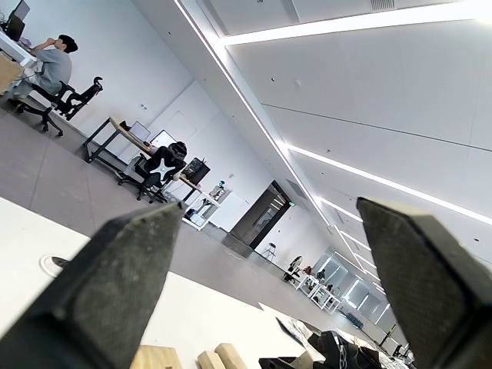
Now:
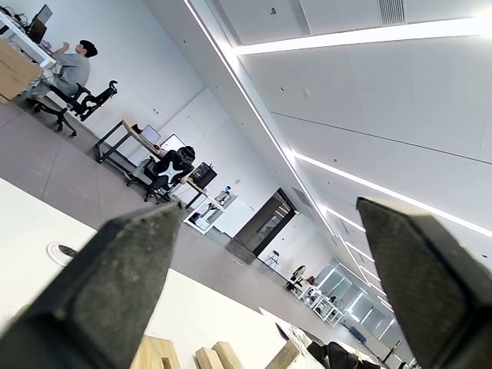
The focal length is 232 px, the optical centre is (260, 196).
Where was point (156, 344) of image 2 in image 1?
[158, 353]
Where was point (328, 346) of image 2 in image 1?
[329, 337]
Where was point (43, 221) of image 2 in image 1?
[32, 232]
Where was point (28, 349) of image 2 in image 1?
on the gripper
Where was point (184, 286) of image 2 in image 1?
[183, 288]
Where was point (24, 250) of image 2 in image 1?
[15, 265]
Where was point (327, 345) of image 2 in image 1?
[328, 336]
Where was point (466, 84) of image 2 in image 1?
[456, 70]
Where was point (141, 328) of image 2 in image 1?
on the gripper
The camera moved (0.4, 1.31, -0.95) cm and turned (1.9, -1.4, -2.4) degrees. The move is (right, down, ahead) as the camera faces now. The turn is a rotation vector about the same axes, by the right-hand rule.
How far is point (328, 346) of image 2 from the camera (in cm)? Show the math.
Same point in image 1: (329, 337)
Lens distortion: small
Corrected for the turn = (329, 337) rotated by (-1.9, 1.4, 2.4) degrees = (330, 352)
Shift in y = 352 - 346 = 6 px, too small to triangulate
Depth: about 86.4 cm
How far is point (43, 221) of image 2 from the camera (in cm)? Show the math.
Same point in image 1: (32, 232)
Lens distortion: small
Corrected for the turn = (32, 232) rotated by (-1.9, 1.4, 2.4) degrees = (40, 230)
Shift in y = 230 - 221 = 9 px, too small to triangulate
Depth: about 37.3 cm
